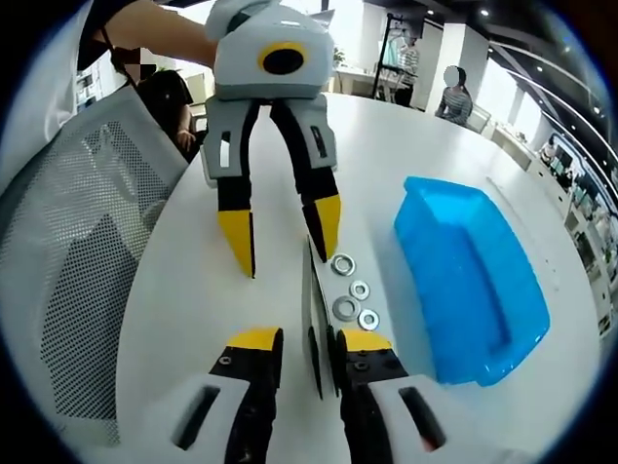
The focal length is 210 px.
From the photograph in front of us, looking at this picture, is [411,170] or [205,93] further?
[205,93]

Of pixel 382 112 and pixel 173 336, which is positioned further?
pixel 382 112

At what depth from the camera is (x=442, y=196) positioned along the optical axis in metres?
0.168

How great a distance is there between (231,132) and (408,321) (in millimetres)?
183

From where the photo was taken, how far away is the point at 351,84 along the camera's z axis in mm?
2170

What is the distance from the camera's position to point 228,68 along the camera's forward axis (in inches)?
3.39

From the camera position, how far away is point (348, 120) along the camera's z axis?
0.394m

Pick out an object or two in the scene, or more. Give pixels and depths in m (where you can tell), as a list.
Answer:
- tweezers (314,348): 0.116 m
- washers (360,290): 0.146 m
- container (466,282)

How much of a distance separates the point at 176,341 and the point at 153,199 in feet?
0.583

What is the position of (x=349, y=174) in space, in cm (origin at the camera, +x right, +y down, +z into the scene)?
(5.0, -7.1, 24.6)

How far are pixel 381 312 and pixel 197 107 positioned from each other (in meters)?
4.079

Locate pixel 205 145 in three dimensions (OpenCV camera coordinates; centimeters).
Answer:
(-6.8, -5.7, 11.5)

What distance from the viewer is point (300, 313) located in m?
0.132

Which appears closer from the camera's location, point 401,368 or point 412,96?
point 401,368

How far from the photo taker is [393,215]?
0.202 metres

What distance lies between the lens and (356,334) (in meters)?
0.094

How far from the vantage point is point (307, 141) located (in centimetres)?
13.7

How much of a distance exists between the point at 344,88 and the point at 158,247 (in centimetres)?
304.4
